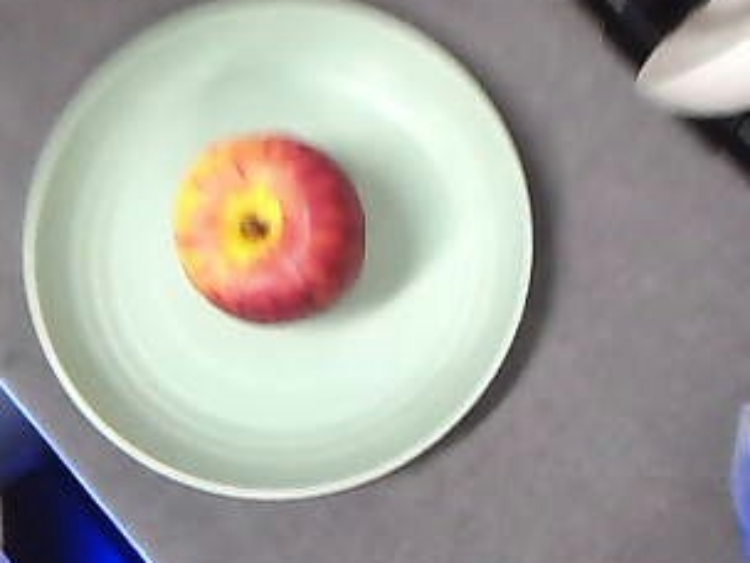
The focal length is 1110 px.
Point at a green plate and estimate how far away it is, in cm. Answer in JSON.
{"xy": [395, 383], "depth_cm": 43.3}
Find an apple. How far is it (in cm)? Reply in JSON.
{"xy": [267, 228], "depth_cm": 39.0}
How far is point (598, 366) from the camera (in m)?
0.441
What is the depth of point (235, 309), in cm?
39.5
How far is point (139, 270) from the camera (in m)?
0.447
